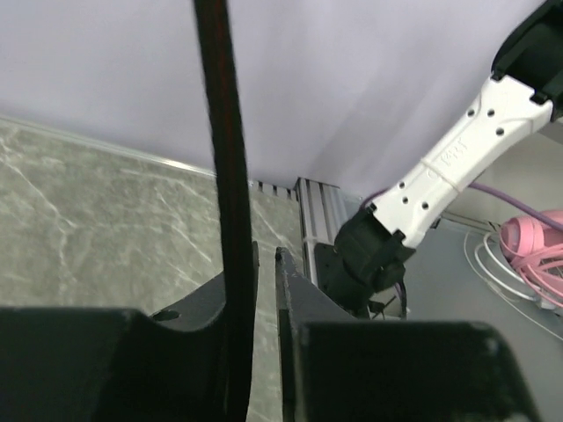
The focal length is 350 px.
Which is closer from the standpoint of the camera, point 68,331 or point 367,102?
point 68,331

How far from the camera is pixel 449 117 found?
0.638m

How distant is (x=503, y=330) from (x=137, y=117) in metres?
0.731

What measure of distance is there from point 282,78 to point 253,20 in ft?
0.328

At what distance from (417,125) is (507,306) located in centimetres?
36.8

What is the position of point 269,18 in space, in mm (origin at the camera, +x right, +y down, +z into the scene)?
(-17, -299, 526)

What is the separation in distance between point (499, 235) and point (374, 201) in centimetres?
43.5

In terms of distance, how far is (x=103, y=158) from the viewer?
1.849ft

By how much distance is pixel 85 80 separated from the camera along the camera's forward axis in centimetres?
57.6

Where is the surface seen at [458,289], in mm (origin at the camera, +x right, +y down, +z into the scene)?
(318, 136, 609)

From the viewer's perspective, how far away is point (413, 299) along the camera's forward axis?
1.812ft

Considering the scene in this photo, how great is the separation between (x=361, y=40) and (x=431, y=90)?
16.1 centimetres

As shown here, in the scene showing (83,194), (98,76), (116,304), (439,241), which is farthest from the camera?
(439,241)

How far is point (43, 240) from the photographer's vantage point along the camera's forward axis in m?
0.415

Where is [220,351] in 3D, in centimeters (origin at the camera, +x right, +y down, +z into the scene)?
(-1.2, 2.8, 7.0)

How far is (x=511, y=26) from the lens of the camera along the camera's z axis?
540mm

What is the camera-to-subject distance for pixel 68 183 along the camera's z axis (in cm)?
49.8

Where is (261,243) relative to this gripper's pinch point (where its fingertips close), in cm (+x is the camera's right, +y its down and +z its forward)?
(-2.3, 3.0, 38.4)

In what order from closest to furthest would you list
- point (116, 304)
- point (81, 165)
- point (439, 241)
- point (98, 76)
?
point (116, 304)
point (81, 165)
point (98, 76)
point (439, 241)

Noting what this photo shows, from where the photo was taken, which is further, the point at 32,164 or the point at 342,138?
the point at 342,138

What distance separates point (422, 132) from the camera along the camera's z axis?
658 mm

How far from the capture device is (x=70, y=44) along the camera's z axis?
0.540 meters

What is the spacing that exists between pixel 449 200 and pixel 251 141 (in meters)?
0.396

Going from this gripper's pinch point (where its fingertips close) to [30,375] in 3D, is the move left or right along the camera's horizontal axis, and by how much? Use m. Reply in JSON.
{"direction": "left", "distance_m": 0.016}

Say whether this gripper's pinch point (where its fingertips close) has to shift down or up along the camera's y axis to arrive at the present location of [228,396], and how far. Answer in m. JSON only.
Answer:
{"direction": "down", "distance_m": 0.026}

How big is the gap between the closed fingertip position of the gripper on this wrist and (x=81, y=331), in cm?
11.8

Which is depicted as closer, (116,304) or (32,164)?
(116,304)
